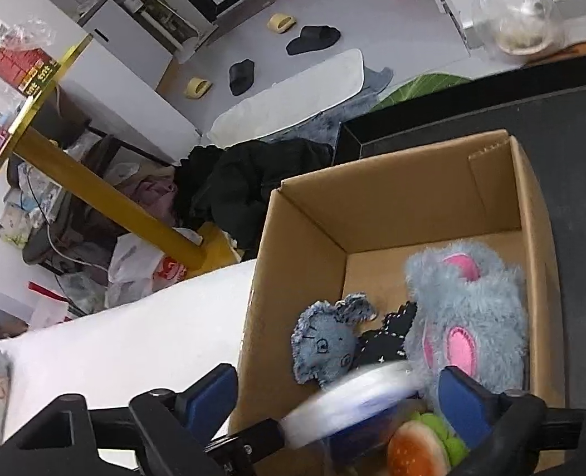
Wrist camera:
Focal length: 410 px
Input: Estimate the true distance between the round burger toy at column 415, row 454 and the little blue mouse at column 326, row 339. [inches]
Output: 3.4 inches
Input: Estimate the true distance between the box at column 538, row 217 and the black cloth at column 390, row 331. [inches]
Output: 4.5 inches
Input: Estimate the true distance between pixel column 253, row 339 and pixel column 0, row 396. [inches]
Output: 30.1 inches
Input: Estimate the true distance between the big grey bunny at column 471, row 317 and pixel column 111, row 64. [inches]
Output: 59.4 inches
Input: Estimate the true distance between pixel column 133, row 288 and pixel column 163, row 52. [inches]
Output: 72.8 inches
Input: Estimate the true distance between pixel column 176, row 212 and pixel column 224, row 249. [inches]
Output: 11.3 inches
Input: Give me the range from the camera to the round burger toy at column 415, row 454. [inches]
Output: 6.7 inches
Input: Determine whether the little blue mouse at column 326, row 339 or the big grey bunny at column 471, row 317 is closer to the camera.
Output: the big grey bunny
